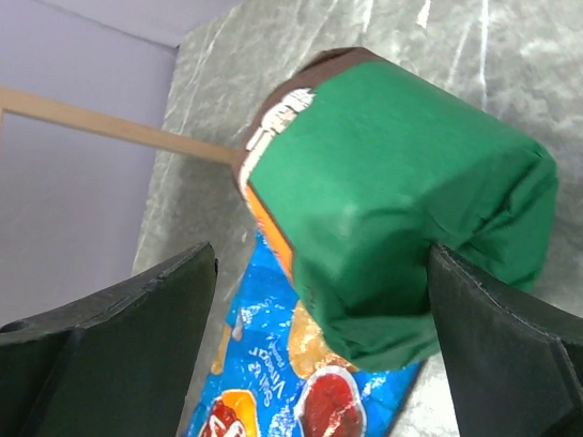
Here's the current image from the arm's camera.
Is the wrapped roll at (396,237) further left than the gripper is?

No

